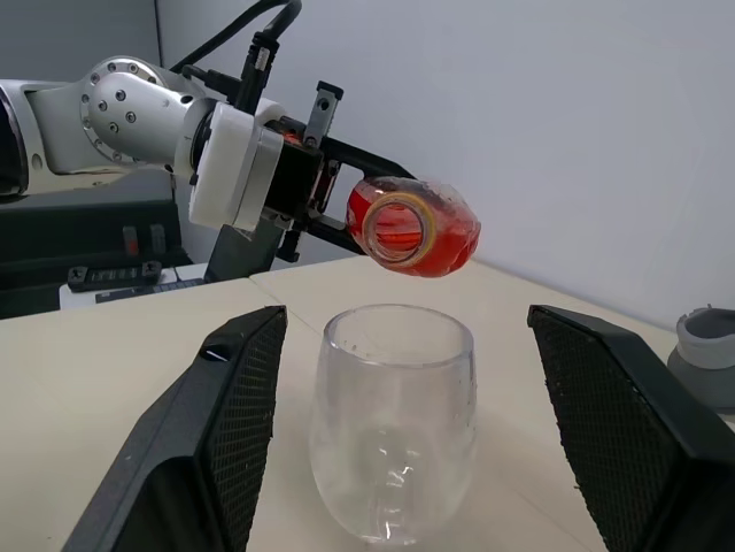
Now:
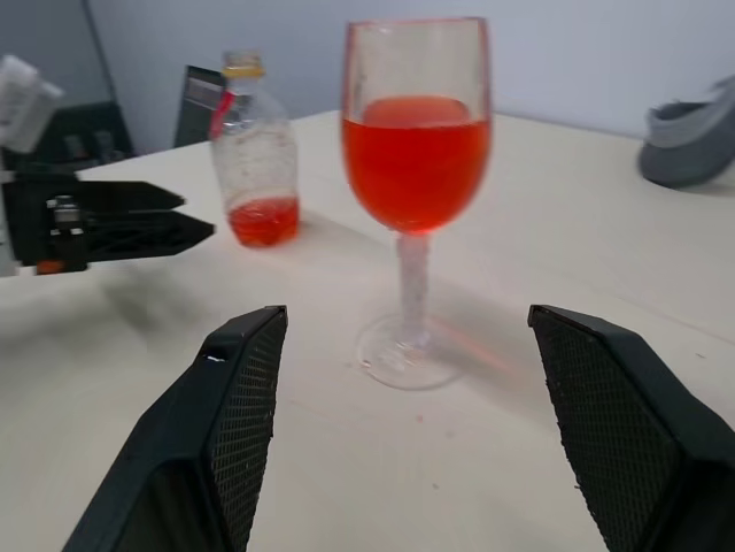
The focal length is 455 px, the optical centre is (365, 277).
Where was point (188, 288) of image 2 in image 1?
hidden
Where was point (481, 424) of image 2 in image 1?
out of view
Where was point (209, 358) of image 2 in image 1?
on the gripper
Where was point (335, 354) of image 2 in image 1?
out of view
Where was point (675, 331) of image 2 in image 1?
out of view
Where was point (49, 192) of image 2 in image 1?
moved
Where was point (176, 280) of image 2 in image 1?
hidden
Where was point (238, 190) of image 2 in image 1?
hidden
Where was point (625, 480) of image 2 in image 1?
on the gripper
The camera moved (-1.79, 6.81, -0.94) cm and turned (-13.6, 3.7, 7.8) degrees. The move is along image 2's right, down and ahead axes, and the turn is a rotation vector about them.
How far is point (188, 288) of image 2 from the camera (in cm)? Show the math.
Match in image 1: hidden, so can't triangulate
Depth by eye ≈ 36.5 cm
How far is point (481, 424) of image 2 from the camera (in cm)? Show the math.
Match in image 1: out of view, so can't triangulate
Depth by eye ≈ 24.0 cm
